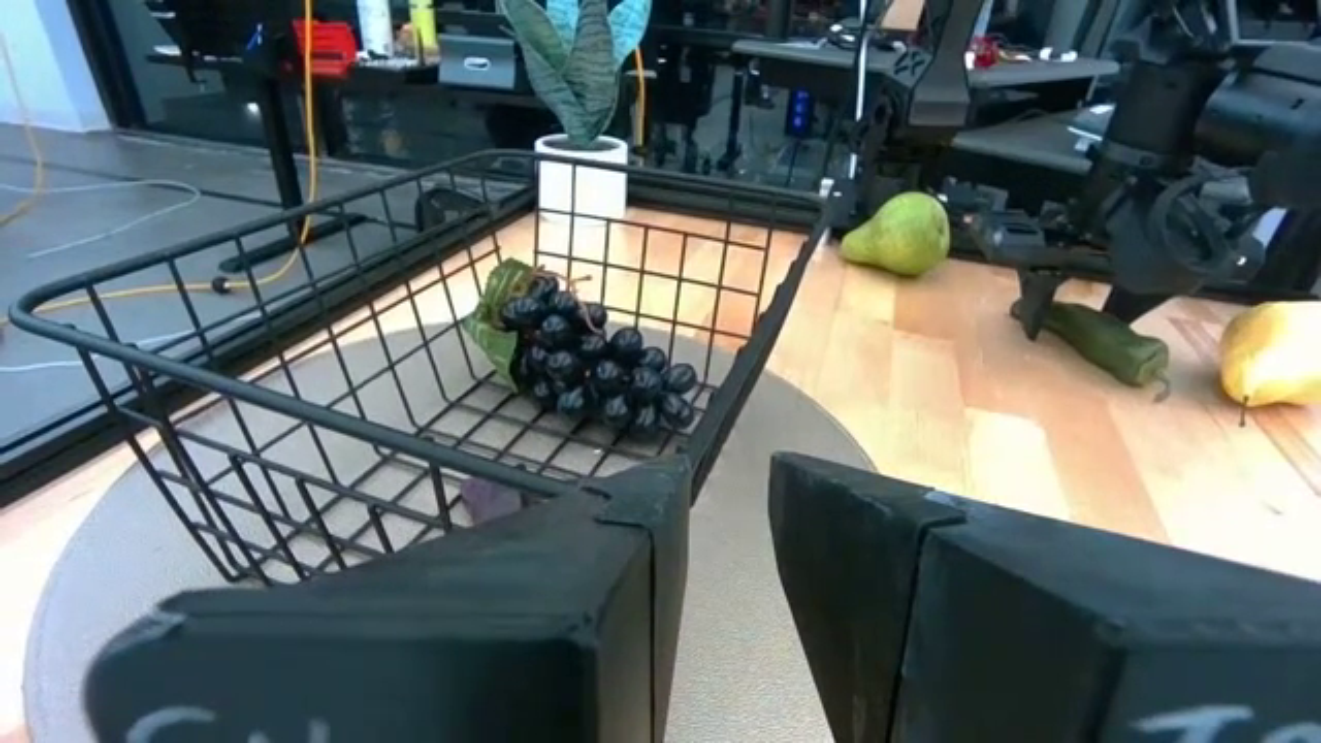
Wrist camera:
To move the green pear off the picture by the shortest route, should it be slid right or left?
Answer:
Right.
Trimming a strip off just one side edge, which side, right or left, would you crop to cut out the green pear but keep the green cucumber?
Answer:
Left.
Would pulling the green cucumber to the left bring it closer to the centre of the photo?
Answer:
Yes.
